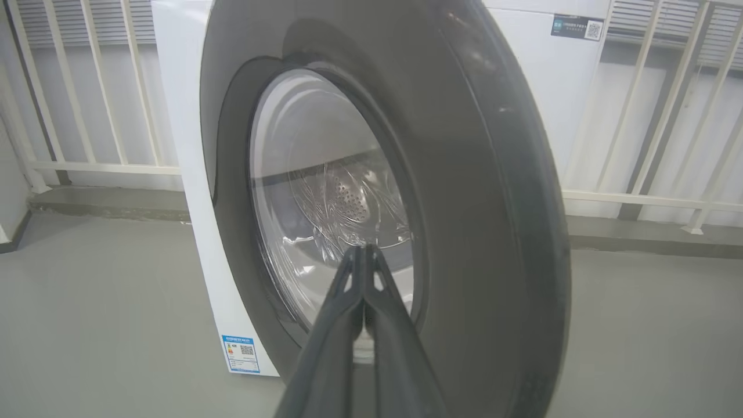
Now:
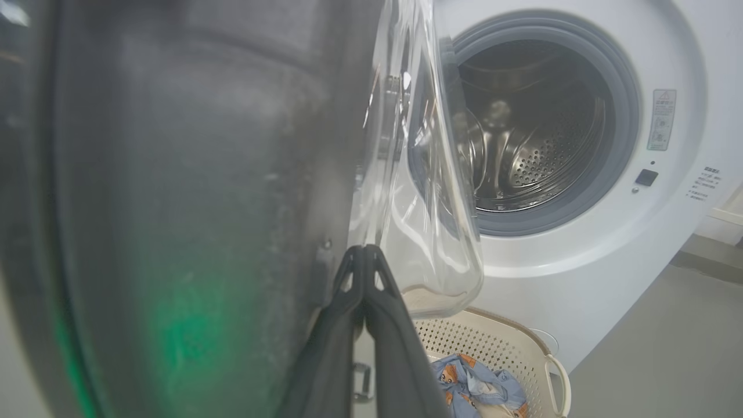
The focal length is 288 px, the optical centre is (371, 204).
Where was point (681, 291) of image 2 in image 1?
[575, 269]
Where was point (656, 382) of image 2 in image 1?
[572, 365]
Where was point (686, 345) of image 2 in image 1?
[589, 319]
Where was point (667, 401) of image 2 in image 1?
[585, 380]
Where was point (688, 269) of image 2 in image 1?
[577, 247]
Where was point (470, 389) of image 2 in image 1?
out of view
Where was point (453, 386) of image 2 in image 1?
out of view
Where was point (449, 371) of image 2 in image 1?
out of view
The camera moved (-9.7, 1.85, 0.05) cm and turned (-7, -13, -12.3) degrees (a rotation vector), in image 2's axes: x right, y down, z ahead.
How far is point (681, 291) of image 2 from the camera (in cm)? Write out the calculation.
In image 1: (575, 269)
Lens distortion: too large to triangulate
Depth by eye ~ 90.7 cm
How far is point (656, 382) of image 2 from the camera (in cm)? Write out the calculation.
In image 1: (572, 365)
Lens distortion: too large to triangulate
Depth by eye ~ 60.5 cm
